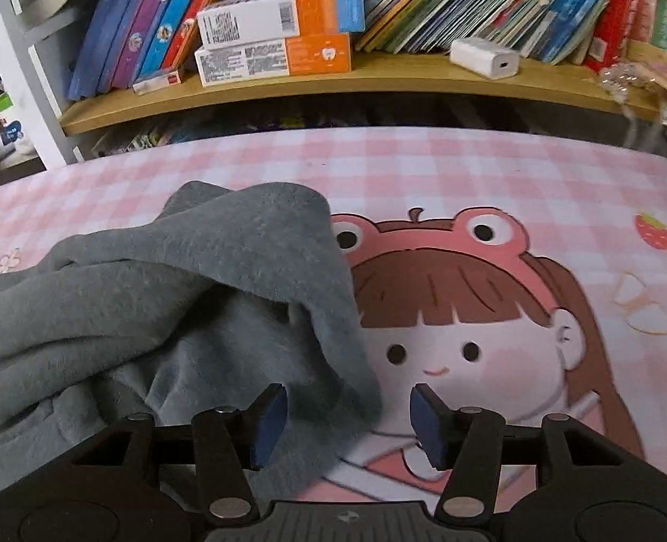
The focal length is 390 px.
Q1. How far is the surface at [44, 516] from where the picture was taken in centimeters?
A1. 4.2

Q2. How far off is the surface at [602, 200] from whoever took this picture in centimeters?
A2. 25.3

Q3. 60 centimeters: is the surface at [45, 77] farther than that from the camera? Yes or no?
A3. no

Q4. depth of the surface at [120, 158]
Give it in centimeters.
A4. 35.8

